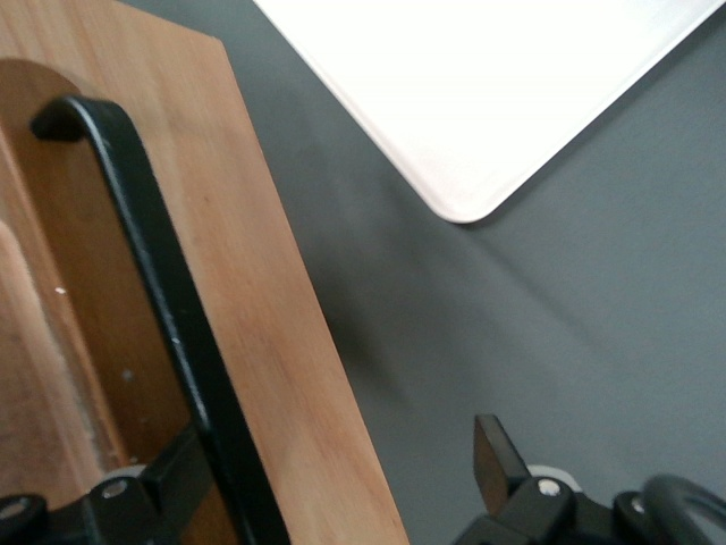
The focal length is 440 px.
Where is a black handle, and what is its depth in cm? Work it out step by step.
Position in the image: (72, 118)
Endpoints: (67, 96), (284, 524)
Apparent size = √((284 - 67)² + (524 - 96)²) = 480 px
True size ≈ 13.5 cm
Depth = focal length × true size / apparent size = 440 × 13.5 / 480 = 12.4 cm
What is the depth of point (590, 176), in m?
0.301
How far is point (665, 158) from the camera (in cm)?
27.9
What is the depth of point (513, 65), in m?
0.309
